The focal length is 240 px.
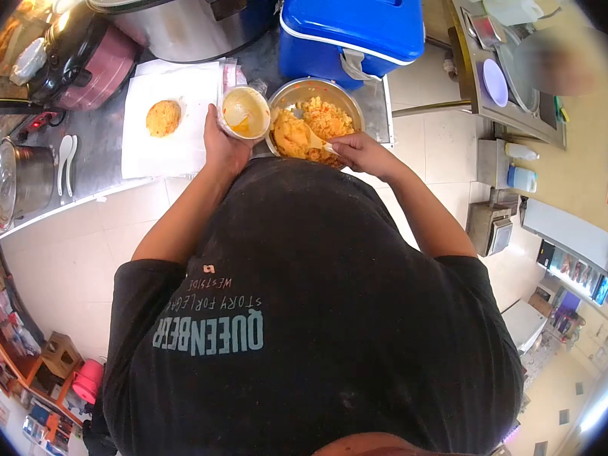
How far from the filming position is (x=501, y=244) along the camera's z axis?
161.7 centimetres

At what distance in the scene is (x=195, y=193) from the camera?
0.34m

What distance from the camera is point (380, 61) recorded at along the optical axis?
298 millimetres

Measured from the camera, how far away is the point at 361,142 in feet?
1.30

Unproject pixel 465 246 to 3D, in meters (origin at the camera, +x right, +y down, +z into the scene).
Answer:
(0.276, 0.032, 0.330)

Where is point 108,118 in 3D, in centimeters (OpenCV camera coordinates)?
(-50.9, -28.6, 39.7)

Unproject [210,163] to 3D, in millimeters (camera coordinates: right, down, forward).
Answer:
(-154, -107, 356)

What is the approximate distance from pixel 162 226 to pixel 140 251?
0.183ft

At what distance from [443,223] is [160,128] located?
59.2cm

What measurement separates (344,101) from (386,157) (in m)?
0.18

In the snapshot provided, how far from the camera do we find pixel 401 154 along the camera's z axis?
1441mm

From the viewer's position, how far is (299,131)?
0.43 meters

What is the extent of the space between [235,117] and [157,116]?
195 millimetres

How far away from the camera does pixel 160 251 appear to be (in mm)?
310

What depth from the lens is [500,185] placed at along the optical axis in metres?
1.64

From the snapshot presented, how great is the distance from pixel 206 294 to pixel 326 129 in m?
0.43

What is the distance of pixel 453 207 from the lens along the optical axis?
1686 millimetres
